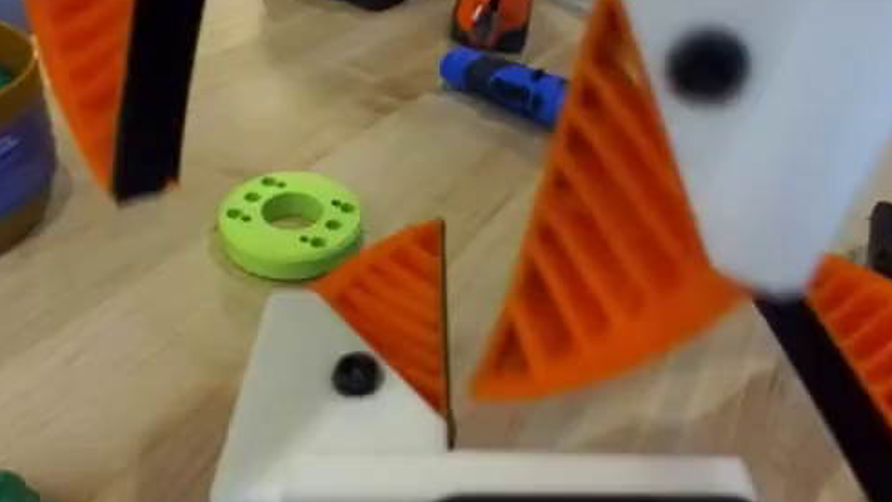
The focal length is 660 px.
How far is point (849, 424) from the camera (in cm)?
14.7
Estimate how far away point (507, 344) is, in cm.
14.0
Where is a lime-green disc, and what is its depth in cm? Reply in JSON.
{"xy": [287, 215], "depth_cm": 43.6}
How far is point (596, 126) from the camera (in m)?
0.122
